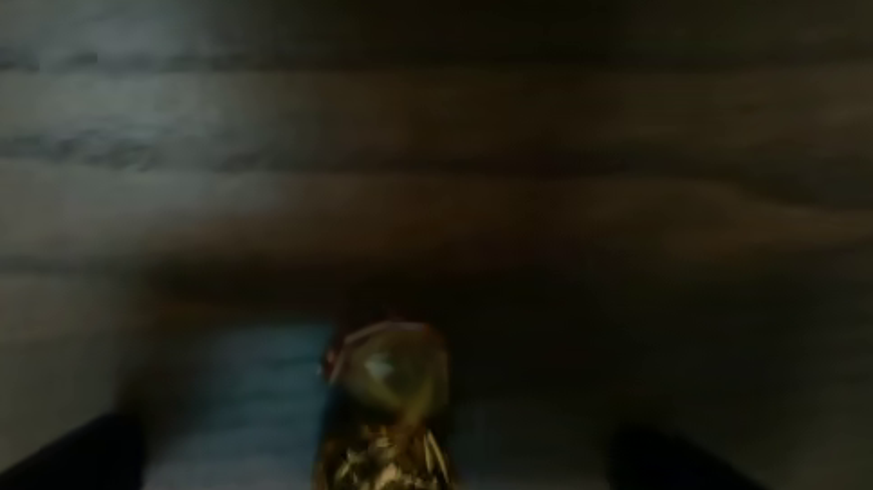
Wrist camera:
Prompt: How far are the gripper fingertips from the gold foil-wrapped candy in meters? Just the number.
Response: 0.015

